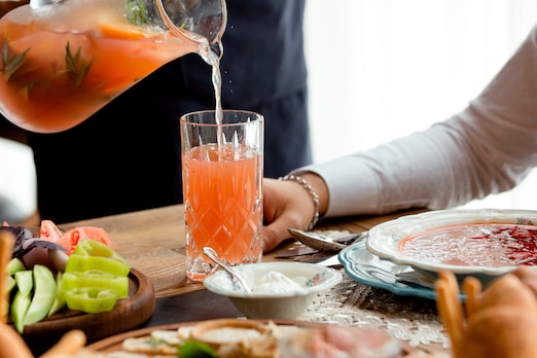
<question>How long is the white bowl near [274, 299] in reality?</question>
<answer>0.11m</answer>
<question>Hey, how wide's the tall drinking glass near [221, 188]?</question>
<answer>0.07m</answer>
<question>what depth is the blue plate near [381, 273] at</question>
<answer>1.40m</answer>
<question>Estimate how far from the lens the glass pitcher near [101, 40] is.</question>
<answer>1.43m</answer>
